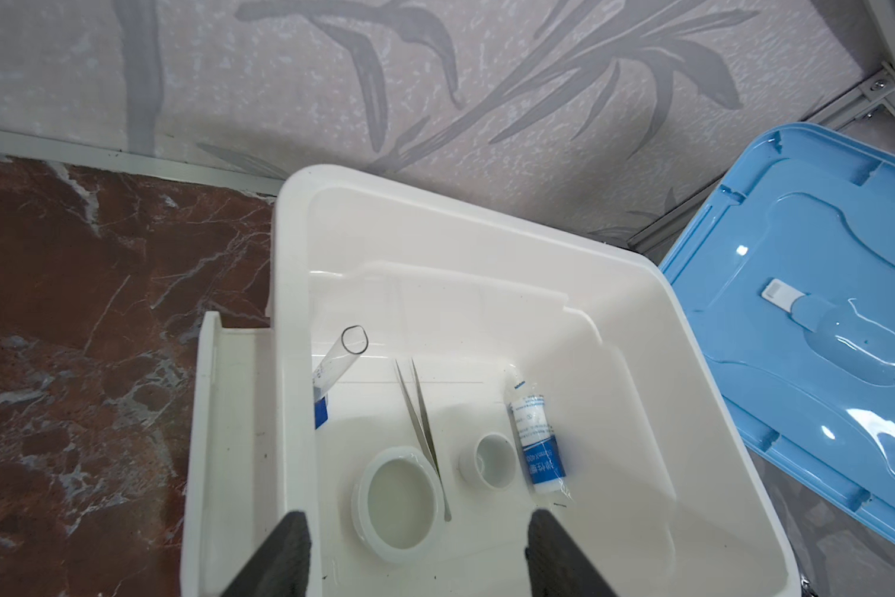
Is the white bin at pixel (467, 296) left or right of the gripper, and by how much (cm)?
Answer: That's 4.3 cm right.
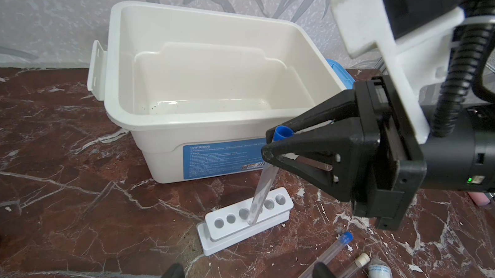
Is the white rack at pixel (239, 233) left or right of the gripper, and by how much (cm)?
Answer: That's 1.2 cm left.
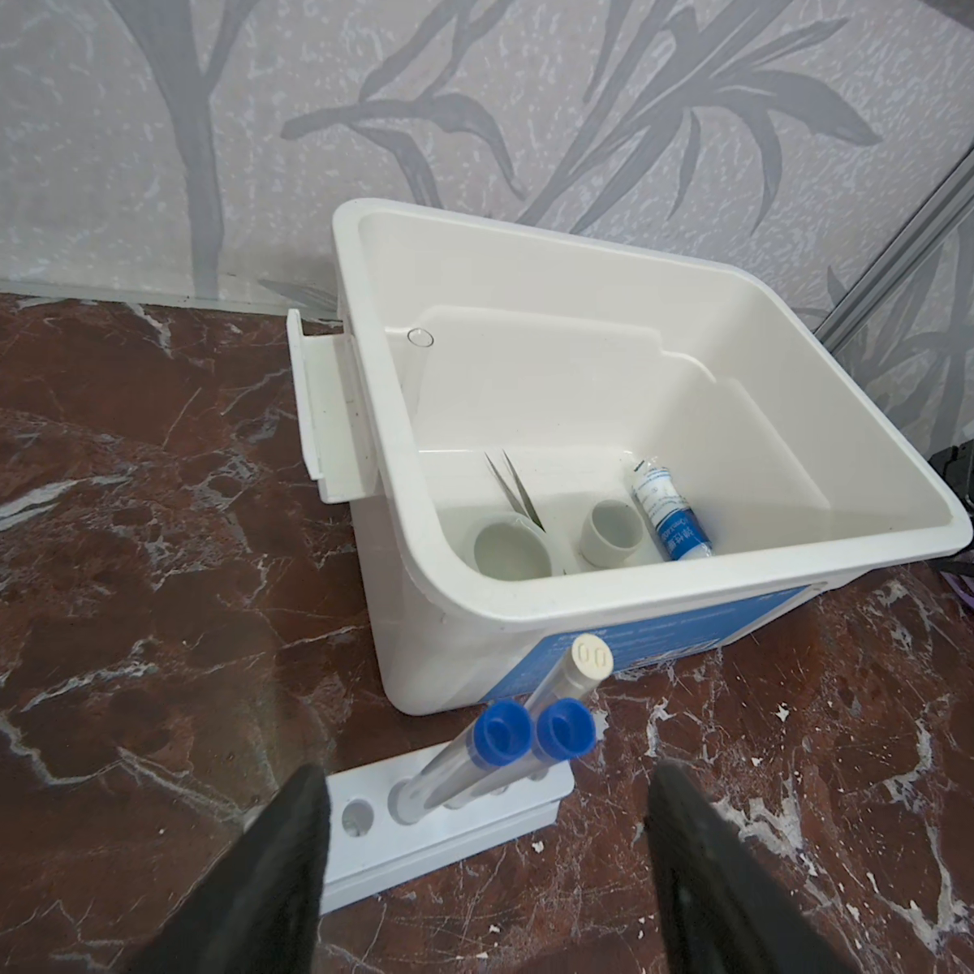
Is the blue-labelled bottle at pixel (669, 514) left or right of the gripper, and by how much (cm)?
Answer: That's 15.3 cm right.
